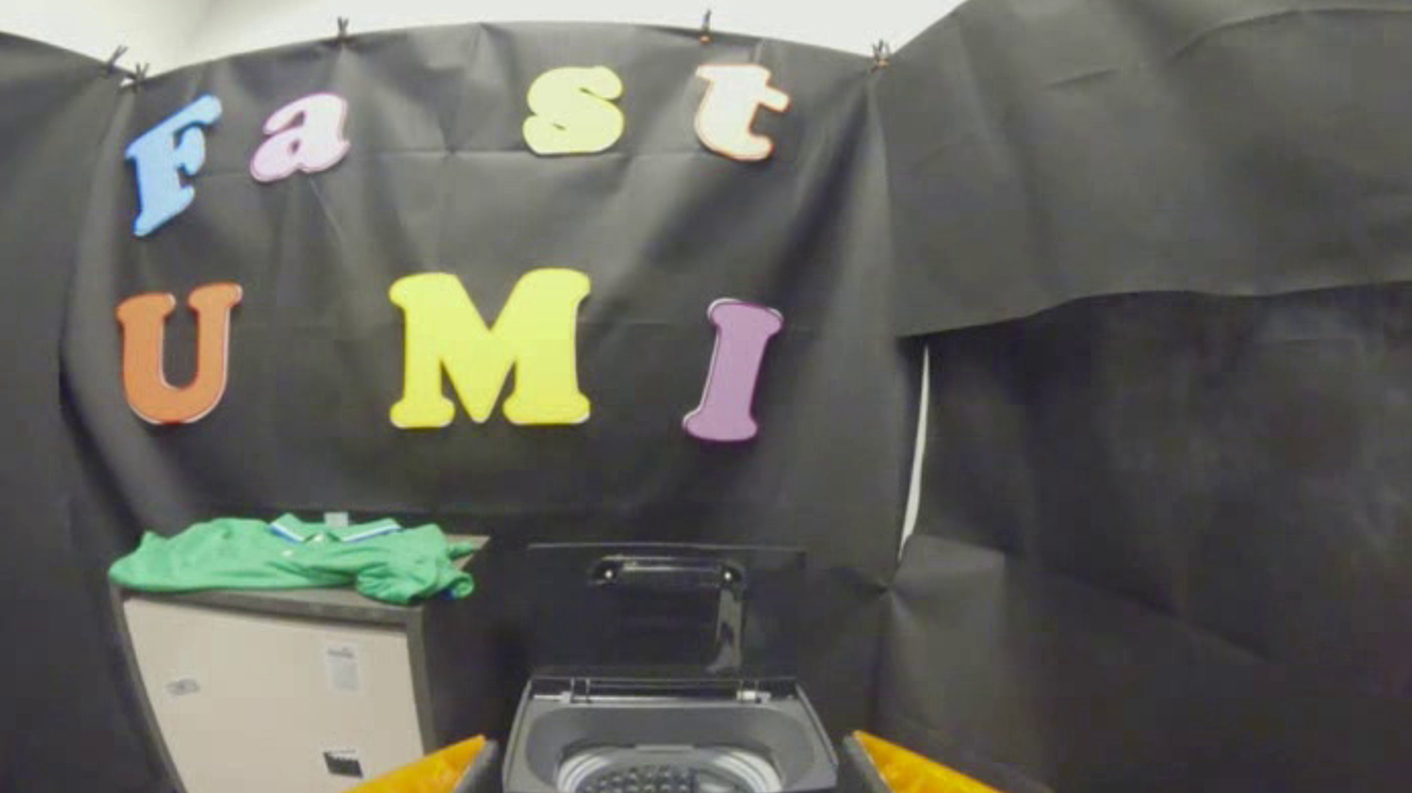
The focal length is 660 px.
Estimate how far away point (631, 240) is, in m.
1.098
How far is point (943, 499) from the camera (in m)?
1.095
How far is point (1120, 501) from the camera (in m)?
0.730
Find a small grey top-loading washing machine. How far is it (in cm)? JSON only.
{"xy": [672, 763], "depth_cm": 80.4}
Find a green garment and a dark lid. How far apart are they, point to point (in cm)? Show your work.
Green garment: pixel (237, 554), depth ≈ 59.1 cm
Dark lid: pixel (654, 611), depth ≈ 82.7 cm
Offset in the image plane ≈ 46.0 cm
Depth offset = 82.7 − 59.1 = 23.6 cm
Total distance = √(offset in the image plane² + depth offset²) = √(46.0² + 23.6²) = 51.7 cm
